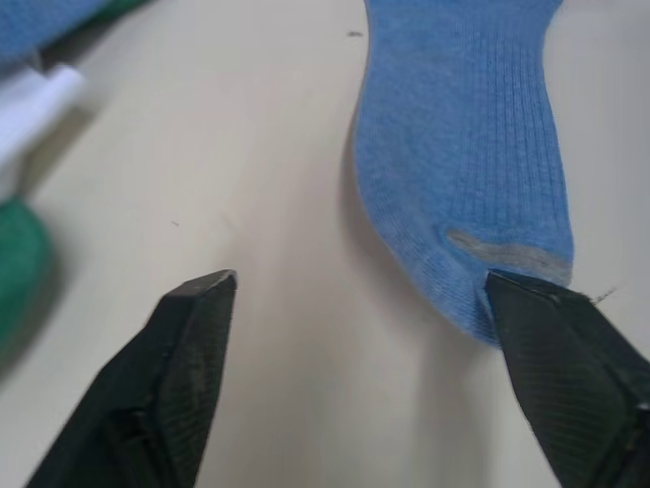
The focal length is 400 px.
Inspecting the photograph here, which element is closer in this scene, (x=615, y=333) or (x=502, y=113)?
(x=615, y=333)

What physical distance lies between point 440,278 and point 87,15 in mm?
182

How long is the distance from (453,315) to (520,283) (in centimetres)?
2.1

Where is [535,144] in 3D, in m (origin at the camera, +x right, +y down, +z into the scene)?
(0.079, -0.037, 0.150)

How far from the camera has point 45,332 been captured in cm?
11.9

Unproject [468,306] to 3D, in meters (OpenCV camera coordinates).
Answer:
(0.037, 0.016, 0.102)

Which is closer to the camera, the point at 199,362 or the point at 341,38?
the point at 199,362

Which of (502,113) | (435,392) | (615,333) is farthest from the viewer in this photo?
(502,113)

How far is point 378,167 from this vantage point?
0.431 feet

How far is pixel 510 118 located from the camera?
156 millimetres

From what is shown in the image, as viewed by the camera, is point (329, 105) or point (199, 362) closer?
point (199, 362)

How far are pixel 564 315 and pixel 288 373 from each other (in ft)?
0.234

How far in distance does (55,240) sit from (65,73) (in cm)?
6.5

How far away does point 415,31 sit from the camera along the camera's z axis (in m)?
0.180

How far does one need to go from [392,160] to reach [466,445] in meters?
0.089

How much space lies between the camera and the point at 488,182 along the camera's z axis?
138 mm

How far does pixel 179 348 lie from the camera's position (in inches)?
2.54

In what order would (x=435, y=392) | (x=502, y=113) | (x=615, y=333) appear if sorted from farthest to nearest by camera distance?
1. (x=502, y=113)
2. (x=435, y=392)
3. (x=615, y=333)

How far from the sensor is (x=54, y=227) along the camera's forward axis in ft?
0.448

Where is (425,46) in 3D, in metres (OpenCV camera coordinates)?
(0.044, -0.086, 0.175)

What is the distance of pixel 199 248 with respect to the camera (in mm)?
133

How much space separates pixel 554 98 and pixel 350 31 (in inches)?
3.75

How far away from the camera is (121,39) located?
0.594 feet
